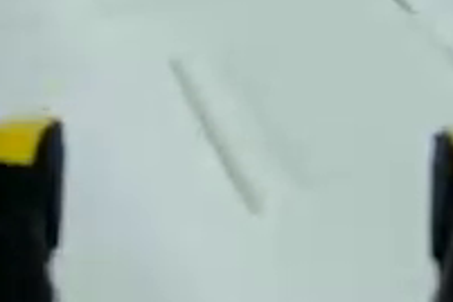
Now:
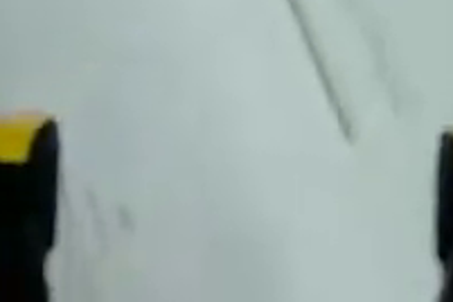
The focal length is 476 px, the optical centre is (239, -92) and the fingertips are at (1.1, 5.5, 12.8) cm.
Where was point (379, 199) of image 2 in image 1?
[288, 260]
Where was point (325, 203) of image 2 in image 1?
[237, 267]
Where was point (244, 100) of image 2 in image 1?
[151, 181]
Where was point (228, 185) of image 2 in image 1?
[145, 256]
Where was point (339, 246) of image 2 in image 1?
out of view
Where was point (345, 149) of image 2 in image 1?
[249, 219]
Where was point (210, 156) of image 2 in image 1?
[126, 231]
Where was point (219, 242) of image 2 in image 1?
out of view
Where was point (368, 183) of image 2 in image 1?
[272, 246]
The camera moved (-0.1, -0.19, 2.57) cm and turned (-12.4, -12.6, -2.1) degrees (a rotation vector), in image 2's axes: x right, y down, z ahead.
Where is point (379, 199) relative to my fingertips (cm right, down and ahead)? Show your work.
In image 1: (288, 260)
Lens distortion: too large to triangulate
Depth by eye ≈ 16.5 cm
Right of the camera ≈ 5.8 cm
Down from the camera ≈ 12.1 cm
Offset = (right, down, depth) − fingertips = (5.8, 12.1, 16.5) − (1.1, 5.5, 12.8) = (4.7, 6.6, 3.7) cm
Between the fingers? no
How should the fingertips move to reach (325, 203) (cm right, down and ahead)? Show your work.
In image 1: (237, 267)
Lens distortion: too large to triangulate
Depth by eye ≈ 16.3 cm
Right of the camera ≈ 3.5 cm
Down from the camera ≈ 11.9 cm
Offset = (right, down, depth) − fingertips = (3.5, 11.9, 16.3) − (1.1, 5.5, 12.8) = (2.4, 6.4, 3.5) cm
Between the fingers? no
